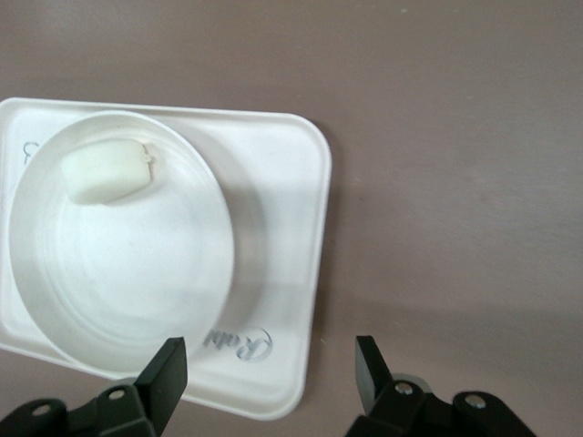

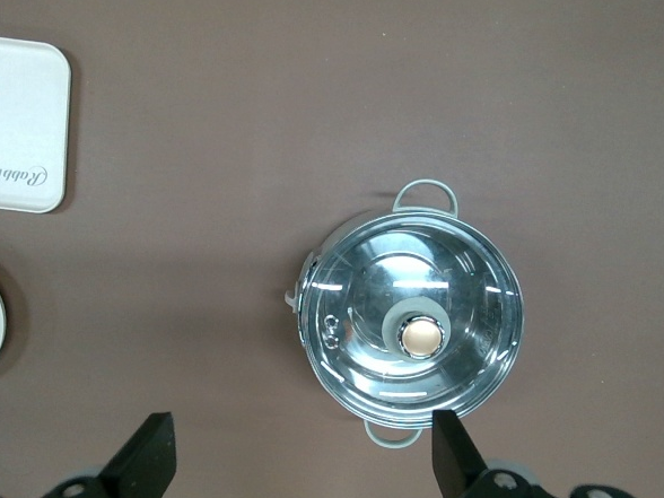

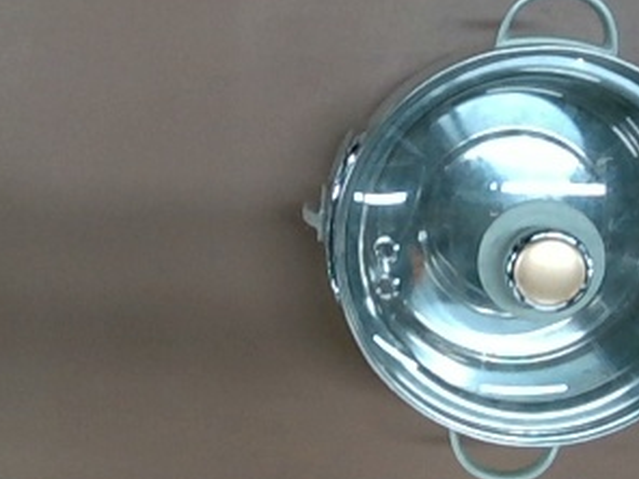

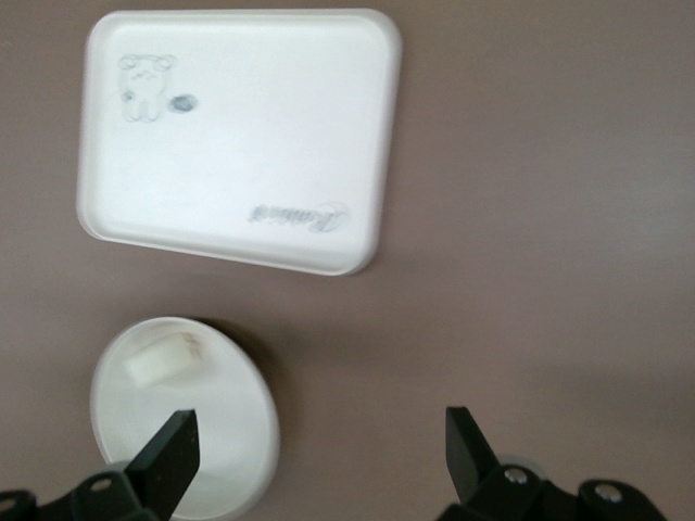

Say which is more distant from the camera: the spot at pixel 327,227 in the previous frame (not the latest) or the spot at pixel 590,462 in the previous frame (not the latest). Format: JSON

{"result": "spot at pixel 590,462 in the previous frame (not the latest)"}

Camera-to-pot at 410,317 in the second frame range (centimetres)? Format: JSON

{"result_cm": 43.6}

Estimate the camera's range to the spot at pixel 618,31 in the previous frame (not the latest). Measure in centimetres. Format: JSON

{"result_cm": 58.9}

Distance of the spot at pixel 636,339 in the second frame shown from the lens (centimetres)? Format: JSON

{"result_cm": 60.8}

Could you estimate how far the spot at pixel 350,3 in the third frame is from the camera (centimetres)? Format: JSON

{"result_cm": 60.5}

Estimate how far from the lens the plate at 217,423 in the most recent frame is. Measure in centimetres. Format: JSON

{"result_cm": 40.4}

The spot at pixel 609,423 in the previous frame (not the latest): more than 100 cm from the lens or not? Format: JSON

{"result": false}

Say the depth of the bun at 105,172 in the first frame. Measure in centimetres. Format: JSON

{"result_cm": 24.7}

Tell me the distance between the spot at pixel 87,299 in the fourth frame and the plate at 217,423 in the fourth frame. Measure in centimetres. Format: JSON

{"result_cm": 19.7}

